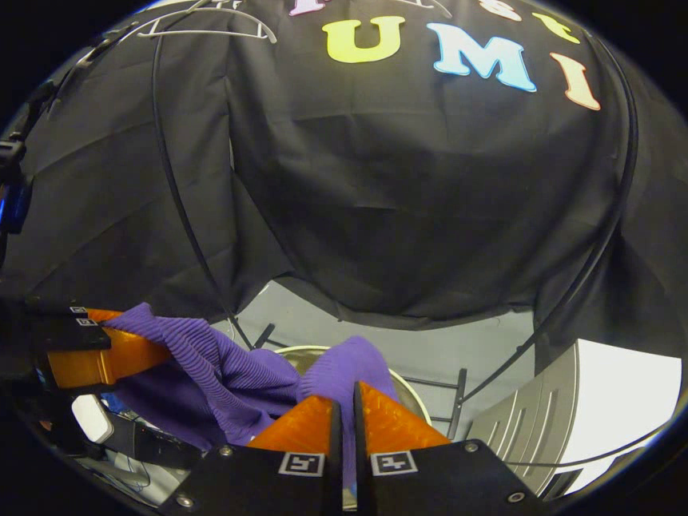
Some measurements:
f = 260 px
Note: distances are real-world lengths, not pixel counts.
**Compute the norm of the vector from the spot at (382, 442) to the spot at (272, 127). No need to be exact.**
99 centimetres

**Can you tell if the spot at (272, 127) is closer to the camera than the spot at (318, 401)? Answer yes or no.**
no

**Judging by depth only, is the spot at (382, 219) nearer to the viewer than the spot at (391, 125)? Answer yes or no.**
no

